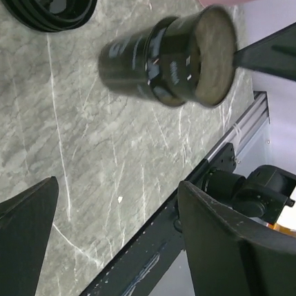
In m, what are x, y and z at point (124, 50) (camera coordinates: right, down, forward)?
(-0.024, -0.100, 0.277)

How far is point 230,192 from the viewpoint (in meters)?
0.485

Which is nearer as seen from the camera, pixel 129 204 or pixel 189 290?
pixel 129 204

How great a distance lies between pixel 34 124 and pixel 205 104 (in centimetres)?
17.1

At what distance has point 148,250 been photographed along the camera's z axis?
44.1 cm

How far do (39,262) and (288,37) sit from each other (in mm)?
270

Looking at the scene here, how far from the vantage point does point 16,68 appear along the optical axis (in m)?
0.251

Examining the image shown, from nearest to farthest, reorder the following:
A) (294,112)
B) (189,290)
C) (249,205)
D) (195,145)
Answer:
(249,205)
(195,145)
(189,290)
(294,112)

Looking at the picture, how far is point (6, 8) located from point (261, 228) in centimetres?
26.9

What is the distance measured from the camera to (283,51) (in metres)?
0.260

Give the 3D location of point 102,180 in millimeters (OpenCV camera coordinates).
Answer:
(-60, 43, 350)

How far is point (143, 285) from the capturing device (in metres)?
0.444

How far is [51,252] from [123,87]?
0.688 ft

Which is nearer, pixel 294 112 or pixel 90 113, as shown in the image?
pixel 90 113

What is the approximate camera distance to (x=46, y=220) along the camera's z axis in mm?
128

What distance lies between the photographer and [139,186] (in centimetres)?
40.4

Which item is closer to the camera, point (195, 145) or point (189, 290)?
point (195, 145)

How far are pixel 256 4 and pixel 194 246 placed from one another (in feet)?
1.908

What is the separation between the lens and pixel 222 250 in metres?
0.082

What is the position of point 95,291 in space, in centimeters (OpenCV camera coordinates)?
(-7.5, 20.2, 37.0)

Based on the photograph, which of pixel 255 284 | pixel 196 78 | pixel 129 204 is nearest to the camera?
pixel 255 284

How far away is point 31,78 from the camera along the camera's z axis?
262 millimetres

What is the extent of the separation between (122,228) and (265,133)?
1.623ft
